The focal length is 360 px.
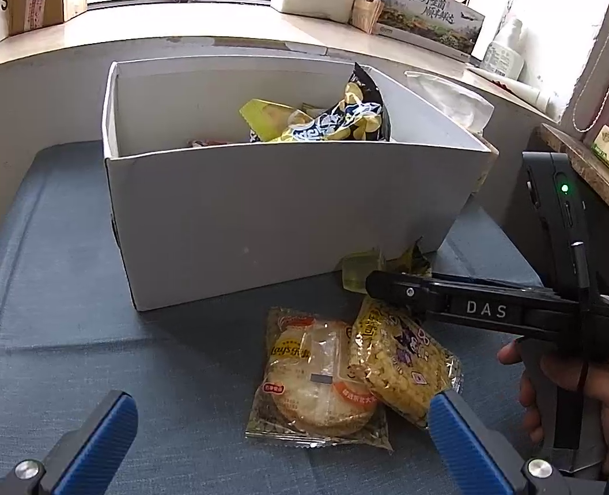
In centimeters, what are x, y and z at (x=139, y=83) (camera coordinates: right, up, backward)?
(-15.8, 16.7, -29.5)

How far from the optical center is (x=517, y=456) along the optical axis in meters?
0.07

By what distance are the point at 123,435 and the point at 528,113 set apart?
75.5 cm

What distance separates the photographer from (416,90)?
398mm

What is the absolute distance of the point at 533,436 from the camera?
170 mm

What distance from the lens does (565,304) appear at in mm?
144

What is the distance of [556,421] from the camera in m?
0.16

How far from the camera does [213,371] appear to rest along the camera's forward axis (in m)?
0.21

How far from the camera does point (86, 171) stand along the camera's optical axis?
336 mm

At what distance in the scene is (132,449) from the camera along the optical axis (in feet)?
0.52

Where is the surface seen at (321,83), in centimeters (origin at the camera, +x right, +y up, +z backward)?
(2.1, 19.2, -38.3)

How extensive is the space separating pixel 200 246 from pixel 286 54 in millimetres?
309

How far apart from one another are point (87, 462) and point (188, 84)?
345mm

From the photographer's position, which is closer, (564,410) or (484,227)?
(564,410)

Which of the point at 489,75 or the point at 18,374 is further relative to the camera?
the point at 489,75

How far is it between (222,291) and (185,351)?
5.3 cm

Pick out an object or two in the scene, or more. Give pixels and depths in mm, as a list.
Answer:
- round cake pack (318,388): 194 mm
- white box (280,215): 220 mm

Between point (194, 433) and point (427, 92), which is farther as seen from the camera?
point (427, 92)
